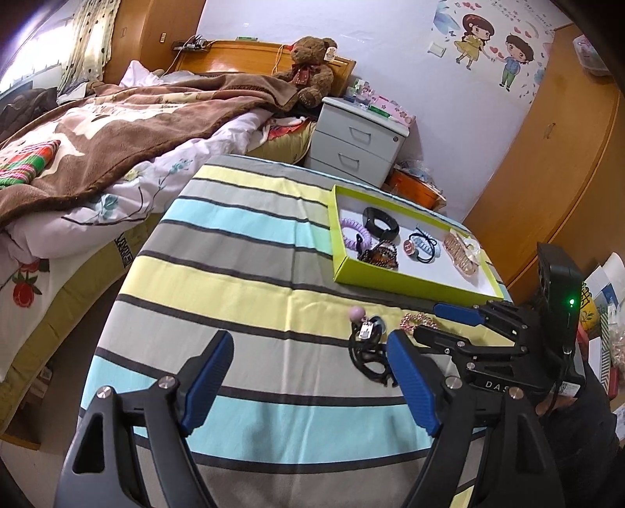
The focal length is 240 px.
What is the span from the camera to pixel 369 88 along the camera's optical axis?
1103 millimetres

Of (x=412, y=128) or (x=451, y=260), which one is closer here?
(x=451, y=260)

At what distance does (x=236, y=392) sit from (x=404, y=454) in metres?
0.140

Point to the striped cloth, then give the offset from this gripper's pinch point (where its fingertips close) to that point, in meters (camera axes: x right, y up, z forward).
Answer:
(234,274), offset (-0.067, 0.030, 0.080)

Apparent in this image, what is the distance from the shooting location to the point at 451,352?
0.166m

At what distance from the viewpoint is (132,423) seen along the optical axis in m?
0.057

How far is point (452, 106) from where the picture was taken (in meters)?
0.979

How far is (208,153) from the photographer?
480 millimetres

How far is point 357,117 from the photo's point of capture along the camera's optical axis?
0.867m

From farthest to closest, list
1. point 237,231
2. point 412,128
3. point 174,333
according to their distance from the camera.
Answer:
point 412,128 > point 237,231 > point 174,333

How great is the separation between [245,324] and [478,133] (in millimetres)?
1600

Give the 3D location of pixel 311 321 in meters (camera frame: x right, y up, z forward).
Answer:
(0.002, -0.045, 0.201)

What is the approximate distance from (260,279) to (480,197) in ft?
5.094

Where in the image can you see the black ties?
(367, 348)

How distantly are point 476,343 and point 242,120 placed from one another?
2.640ft

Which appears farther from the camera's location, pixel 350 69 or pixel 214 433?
pixel 350 69

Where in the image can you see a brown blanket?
(117, 129)

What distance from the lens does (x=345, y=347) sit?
19.4 centimetres

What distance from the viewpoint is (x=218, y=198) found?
0.280 meters

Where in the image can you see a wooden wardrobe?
(547,176)

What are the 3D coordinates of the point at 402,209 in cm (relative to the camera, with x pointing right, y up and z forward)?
(14.5, 9.3, 34.7)
